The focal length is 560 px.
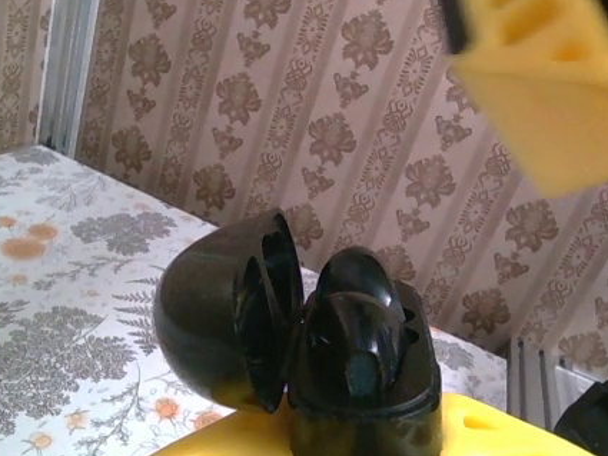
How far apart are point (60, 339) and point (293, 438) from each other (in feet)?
1.60

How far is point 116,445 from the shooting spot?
0.43 meters

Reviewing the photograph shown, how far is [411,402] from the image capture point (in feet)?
0.21

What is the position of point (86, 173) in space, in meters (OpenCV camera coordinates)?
(-0.295, -0.074, 0.788)

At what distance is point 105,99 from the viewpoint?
841 mm

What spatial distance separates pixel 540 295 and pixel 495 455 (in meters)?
0.70

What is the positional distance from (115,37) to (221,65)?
165 mm

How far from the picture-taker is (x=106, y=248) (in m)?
0.65

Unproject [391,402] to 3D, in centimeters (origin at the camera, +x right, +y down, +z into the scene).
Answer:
(1.0, 2.0, 6.5)

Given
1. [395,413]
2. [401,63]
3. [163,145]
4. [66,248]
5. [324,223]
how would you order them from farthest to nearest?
1. [163,145]
2. [324,223]
3. [401,63]
4. [66,248]
5. [395,413]

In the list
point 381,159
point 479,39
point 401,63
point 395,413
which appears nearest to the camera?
point 395,413

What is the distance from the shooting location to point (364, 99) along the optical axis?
706 millimetres

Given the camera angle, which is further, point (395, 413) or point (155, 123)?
point (155, 123)

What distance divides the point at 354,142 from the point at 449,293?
0.801 feet

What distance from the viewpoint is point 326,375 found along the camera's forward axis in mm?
71

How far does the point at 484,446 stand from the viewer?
0.225ft

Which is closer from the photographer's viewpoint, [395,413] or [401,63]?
[395,413]

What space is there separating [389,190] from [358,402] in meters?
0.68

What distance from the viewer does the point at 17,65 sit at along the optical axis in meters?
0.77

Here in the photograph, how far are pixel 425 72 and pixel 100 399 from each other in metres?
0.50

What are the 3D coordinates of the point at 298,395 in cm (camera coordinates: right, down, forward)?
(-0.1, 2.1, 6.9)

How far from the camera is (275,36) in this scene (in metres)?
0.72

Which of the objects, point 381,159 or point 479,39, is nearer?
point 479,39
